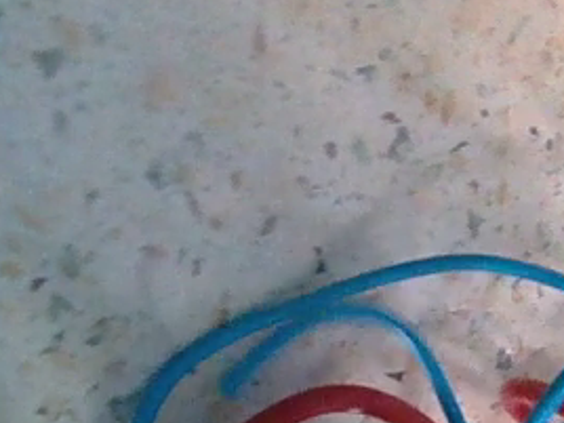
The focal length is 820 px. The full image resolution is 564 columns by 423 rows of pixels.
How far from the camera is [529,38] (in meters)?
0.096

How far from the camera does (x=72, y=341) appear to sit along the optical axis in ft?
0.241

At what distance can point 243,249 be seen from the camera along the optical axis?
3.21 inches

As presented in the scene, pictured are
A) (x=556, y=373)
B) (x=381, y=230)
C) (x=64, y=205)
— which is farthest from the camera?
(x=556, y=373)

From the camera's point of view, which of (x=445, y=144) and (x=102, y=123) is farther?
(x=445, y=144)

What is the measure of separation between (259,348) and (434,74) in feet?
0.113

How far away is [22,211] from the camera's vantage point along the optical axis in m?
0.068

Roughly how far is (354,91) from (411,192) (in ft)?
0.049

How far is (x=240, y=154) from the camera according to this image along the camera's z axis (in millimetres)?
78

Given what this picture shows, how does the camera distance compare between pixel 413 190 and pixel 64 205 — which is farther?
pixel 413 190

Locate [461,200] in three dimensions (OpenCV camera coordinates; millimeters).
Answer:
(21, -1, 98)

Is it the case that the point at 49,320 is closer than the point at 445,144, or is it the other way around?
the point at 49,320

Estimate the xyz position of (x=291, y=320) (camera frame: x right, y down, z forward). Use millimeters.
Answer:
(1, 12, 87)

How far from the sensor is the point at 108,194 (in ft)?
0.235

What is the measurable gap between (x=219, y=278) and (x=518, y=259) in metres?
0.045

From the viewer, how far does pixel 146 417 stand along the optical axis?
80mm

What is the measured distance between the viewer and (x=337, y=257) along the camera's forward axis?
0.089 metres

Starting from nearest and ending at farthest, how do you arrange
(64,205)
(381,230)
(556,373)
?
(64,205), (381,230), (556,373)

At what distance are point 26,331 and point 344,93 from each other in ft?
0.126

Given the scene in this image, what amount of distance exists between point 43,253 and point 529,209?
0.206 feet

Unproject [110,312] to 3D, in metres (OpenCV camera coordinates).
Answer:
(-0.016, 0.009, 0.075)

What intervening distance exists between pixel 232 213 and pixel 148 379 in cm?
1.8

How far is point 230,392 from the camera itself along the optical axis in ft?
0.281
